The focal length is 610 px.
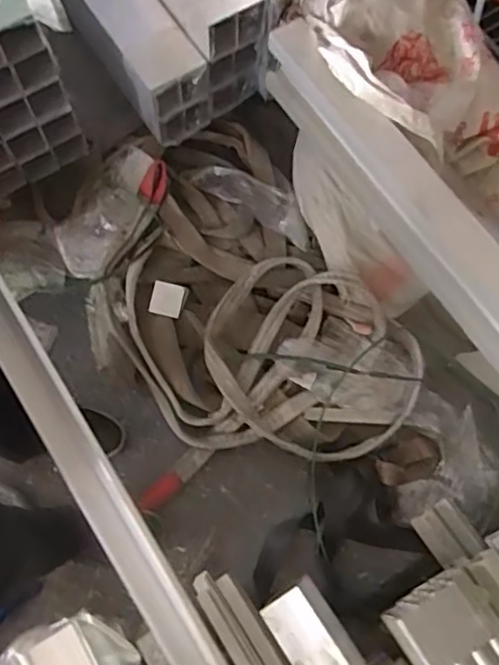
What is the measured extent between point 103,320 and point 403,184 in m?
0.71

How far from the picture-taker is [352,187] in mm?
1240

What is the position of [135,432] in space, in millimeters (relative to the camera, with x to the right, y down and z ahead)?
(-249, 219, 1328)

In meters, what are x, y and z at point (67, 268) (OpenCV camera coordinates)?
(-0.419, -0.147, 1.400)

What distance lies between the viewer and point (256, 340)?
1.33 m

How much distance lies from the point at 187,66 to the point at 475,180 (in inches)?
25.14

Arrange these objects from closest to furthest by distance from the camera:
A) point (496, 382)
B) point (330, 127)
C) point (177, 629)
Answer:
1. point (177, 629)
2. point (330, 127)
3. point (496, 382)

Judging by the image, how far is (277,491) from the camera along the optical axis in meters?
1.28

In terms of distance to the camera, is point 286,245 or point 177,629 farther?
point 286,245

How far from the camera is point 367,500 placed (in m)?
1.26

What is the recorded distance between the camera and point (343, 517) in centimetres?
125.3

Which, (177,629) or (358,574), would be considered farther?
(358,574)

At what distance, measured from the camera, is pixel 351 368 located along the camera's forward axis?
130.1 cm

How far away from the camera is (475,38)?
47.30 inches

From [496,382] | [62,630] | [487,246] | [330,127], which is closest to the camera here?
[62,630]

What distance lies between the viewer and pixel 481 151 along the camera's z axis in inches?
48.07

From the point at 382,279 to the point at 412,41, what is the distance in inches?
18.56

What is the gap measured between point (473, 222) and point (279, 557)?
744 mm

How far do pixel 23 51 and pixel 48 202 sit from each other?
0.42 meters

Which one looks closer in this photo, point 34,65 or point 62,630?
point 62,630

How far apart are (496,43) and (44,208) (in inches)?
41.10

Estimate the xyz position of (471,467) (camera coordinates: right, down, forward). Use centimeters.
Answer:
(46.9, 28.5, 129.3)

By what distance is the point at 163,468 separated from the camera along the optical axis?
4.265 ft
